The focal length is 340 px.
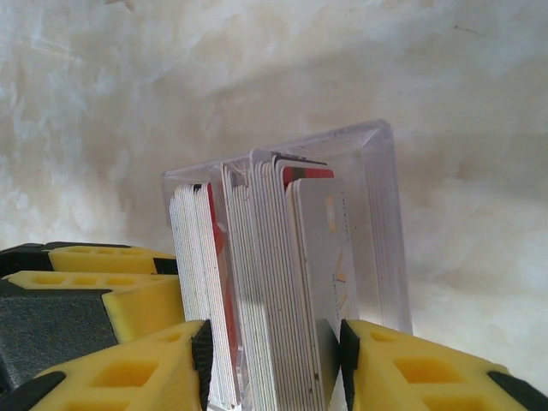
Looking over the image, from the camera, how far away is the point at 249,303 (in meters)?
0.102

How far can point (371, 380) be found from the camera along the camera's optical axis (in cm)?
6.9

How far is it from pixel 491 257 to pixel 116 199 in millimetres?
219

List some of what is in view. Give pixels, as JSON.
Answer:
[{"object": "clear box", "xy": [381, 215]}]

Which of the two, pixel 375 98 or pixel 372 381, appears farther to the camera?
pixel 375 98

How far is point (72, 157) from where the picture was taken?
0.251 meters

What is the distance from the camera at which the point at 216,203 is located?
0.116 meters

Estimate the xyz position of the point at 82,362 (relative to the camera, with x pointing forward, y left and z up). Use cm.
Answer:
(6.8, 3.9, -3.1)

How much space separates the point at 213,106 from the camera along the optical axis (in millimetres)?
185

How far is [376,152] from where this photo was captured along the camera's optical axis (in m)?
0.146

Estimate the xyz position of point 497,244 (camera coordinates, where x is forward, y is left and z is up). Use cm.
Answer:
(12.8, -8.6, -1.4)

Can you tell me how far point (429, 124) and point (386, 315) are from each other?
0.277 ft

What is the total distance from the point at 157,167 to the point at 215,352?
0.126 metres

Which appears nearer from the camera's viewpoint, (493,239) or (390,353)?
(390,353)

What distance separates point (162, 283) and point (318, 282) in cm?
6.5

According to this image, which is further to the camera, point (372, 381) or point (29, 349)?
point (29, 349)

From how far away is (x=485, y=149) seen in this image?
0.416 ft

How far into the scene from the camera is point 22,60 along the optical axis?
0.885ft
